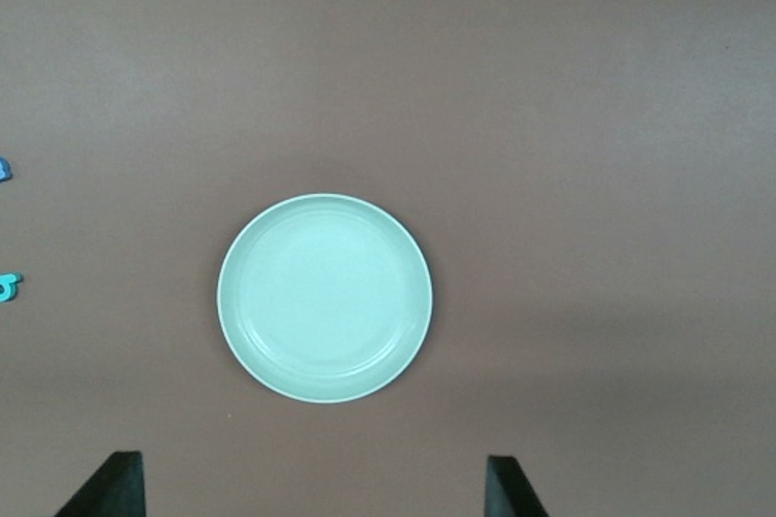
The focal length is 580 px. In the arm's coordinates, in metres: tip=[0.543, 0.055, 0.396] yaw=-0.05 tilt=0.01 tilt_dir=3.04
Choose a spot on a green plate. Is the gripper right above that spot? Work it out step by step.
Green plate: at (322, 283)
Where the gripper would land: (349, 271)
Error right in the picture ≈ -0.026 m
Error up in the picture ≈ -0.011 m
Picture right, in the arm's axes = (cos(yaw), sin(yaw)) = (cos(-0.05), sin(-0.05)) = (0.999, -0.050)
Picture up, in the arm's axes = (-sin(yaw), cos(yaw)) = (0.050, 0.999)
Move = error right × picture right + error up × picture up = -0.026 × (0.999, -0.050) + (-0.011) × (0.050, 0.999) = (-0.027, -0.010) m
New position = tip + move = (0.543, 0.055) + (-0.027, -0.010) = (0.516, 0.045) m
Distance to move = √((-0.027)² + (-0.010)²) = 0.029 m
Lined up (within 0.02 m)? 0.029 ≥ 0.02, so no
